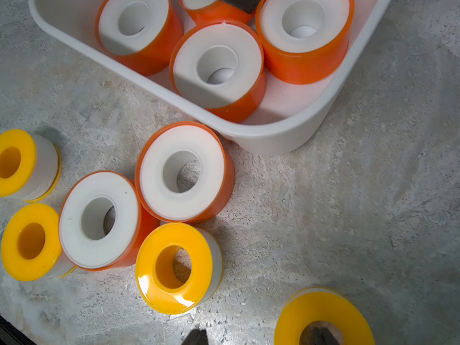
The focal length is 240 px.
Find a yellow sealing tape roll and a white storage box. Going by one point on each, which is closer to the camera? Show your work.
Yellow sealing tape roll: at (21, 162), depth ~ 20.7 cm
White storage box: at (283, 123), depth ~ 12.1 cm
Compare the depths: 12.1 < 20.7
Closer to the camera: white storage box
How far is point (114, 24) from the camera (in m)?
0.205
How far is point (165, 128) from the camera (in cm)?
18.2
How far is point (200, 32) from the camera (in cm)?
18.9
